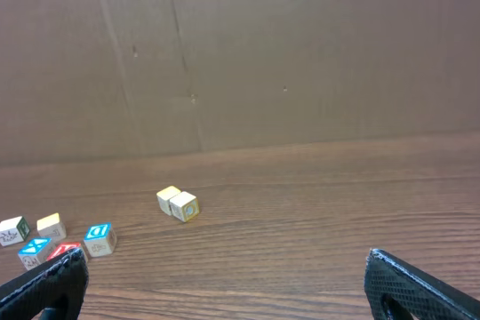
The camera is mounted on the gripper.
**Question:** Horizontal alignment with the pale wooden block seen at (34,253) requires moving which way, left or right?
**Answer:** Easy: left.

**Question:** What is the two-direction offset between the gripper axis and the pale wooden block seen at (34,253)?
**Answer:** Move the gripper 24.6 cm left and 19.3 cm down.

